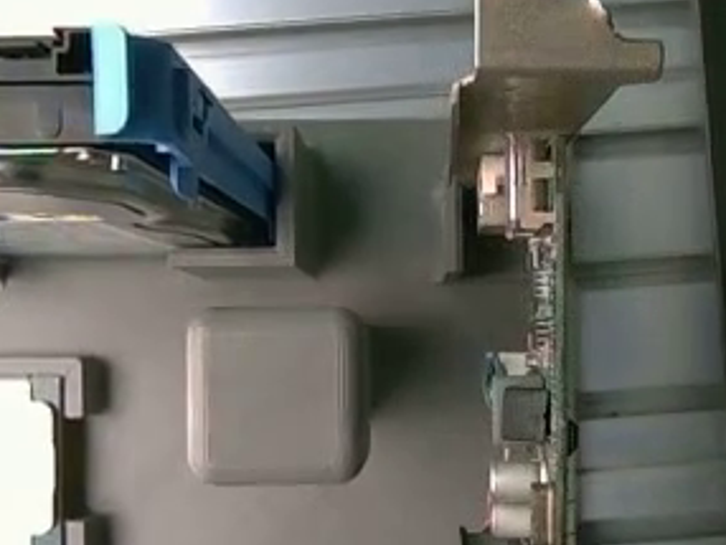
Point to a card, then give the depth in m.

(521, 226), 0.149 m

what is distance of pixel (694, 285) to the camera
(in m) Just the number.

0.301

I'd like to know the distance between pixel (722, 1) and pixel (630, 409). (in m) Just the number.

0.124

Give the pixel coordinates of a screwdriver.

no screwdriver in this image

